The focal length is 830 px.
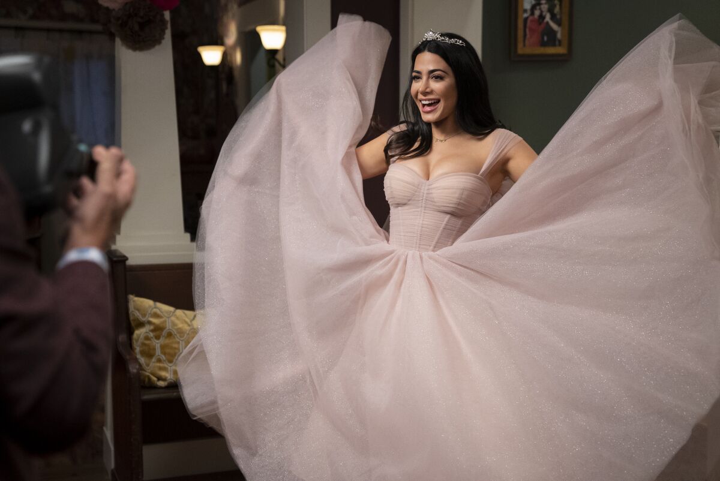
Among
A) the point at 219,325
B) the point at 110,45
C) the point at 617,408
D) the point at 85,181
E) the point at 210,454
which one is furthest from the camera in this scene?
the point at 110,45

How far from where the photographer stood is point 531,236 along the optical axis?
254 centimetres

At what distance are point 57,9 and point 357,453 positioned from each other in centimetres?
523

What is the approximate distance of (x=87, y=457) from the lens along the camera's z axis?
4453 mm

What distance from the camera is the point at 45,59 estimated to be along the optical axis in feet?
3.72

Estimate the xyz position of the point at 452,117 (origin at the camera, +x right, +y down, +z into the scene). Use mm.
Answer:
(330, -437, 2973)

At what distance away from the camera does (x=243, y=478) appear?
410 centimetres

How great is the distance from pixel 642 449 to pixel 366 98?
1.49 metres

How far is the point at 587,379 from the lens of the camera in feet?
7.56

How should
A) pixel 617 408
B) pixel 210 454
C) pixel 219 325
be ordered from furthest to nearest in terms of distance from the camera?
pixel 210 454 > pixel 219 325 > pixel 617 408

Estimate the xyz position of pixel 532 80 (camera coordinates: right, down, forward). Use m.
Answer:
(0.91, -0.84, 4.39)

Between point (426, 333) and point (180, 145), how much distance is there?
4645 millimetres

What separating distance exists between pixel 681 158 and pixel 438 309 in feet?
2.75

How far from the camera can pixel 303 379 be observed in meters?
2.64

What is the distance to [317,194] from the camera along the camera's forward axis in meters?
2.80

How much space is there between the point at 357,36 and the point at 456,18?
4.63 ft

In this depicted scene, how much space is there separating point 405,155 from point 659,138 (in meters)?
0.86

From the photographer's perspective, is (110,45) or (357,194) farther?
(110,45)

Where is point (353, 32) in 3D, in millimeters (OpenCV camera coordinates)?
(-23, -748, 3004)

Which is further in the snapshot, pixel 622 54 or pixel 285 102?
pixel 622 54

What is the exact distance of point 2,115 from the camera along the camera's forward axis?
1.09m

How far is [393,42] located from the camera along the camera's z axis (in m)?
4.39

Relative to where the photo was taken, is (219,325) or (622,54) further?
(622,54)
